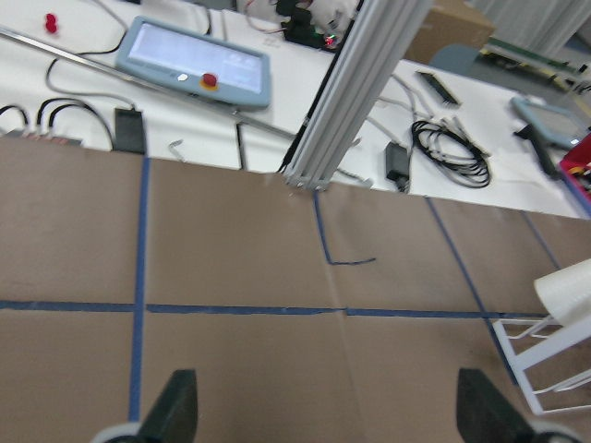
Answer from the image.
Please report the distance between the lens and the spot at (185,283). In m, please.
Estimated at 0.454 m.
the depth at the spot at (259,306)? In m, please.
Around 0.466 m.
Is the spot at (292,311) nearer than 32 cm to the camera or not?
No.
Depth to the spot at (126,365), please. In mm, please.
Depth: 399 mm.
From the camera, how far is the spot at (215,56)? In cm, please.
Around 78.8 cm.
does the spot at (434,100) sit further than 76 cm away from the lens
Yes.
